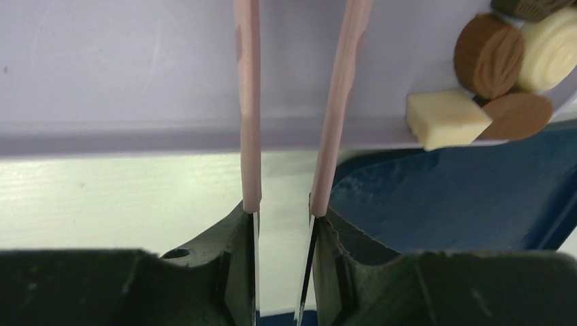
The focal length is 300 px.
### Does the chocolate at [489, 47] fit in 1 cm of space side to side? Answer in JSON.
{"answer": false}

### From this vantage point, how far off is the chocolate at [489, 47] in centimeters? No need to be exact. Answer in JSON.
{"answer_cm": 12}

### What's the depth of the lilac tray in this frame in centimeters? No need to be exact. Answer in JSON.
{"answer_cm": 12}

### how far away is the chocolate at [489, 47] from the lilac tray at [119, 67]
(Unit: centimeters) No need to be exact. Answer in JSON.
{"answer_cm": 15}

